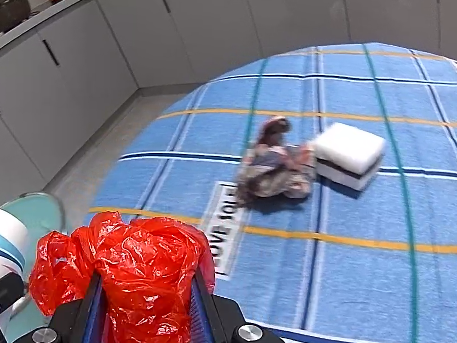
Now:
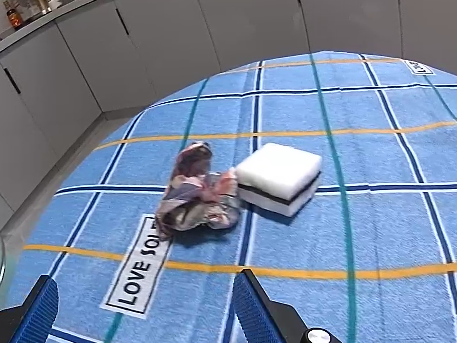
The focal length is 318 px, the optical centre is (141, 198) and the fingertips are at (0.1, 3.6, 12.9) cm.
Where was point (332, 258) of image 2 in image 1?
[395, 231]
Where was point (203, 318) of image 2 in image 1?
[283, 280]
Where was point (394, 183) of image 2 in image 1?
[444, 170]
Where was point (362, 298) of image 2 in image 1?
[422, 268]
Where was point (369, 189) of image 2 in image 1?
[423, 173]
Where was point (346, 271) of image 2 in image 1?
[407, 243]
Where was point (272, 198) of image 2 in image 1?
[344, 172]
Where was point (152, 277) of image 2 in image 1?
[232, 240]
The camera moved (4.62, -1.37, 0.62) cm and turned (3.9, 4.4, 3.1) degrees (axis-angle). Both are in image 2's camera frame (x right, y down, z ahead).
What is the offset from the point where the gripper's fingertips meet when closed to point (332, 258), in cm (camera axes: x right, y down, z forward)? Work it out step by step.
In image 1: (395, 231)
Lens distortion: too large to triangulate
Depth by eye ≈ 18.5 cm
Right of the camera ≈ 13.0 cm
Down from the camera ≈ 4.1 cm
From the fingertips = (right, down, depth) − fingertips = (13.0, 4.1, 18.5) − (0.1, 3.6, 12.9) = (12.9, 0.5, 5.6) cm
Between the fingers? no
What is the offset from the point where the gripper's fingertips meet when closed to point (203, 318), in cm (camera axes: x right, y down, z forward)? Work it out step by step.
In image 1: (283, 280)
Lens distortion: too large to triangulate
Depth by eye ≈ 19.5 cm
Right of the camera ≈ 4.1 cm
Down from the camera ≈ 7.9 cm
From the fingertips = (right, down, depth) − fingertips = (4.1, 7.9, 19.5) − (0.1, 3.6, 12.9) = (4.0, 4.3, 6.6) cm
Between the fingers? no
